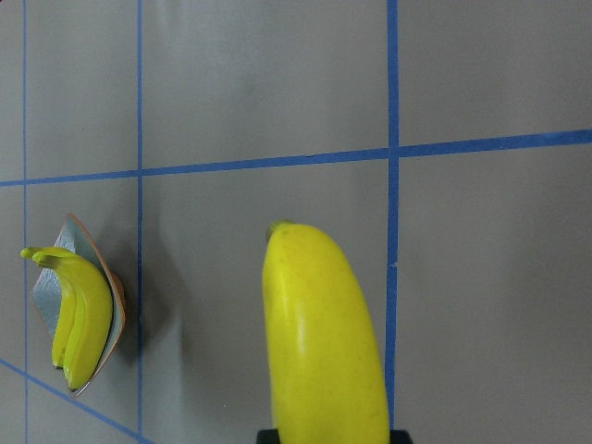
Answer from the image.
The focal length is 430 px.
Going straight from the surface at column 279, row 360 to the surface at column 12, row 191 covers 981 mm.
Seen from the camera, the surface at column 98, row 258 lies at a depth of 600 mm.
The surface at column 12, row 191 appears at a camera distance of 912 mm.
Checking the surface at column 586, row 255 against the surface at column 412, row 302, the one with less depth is the surface at column 586, row 255.
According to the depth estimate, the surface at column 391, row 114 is 397 mm from the camera.
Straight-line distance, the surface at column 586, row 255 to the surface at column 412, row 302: 141 mm.
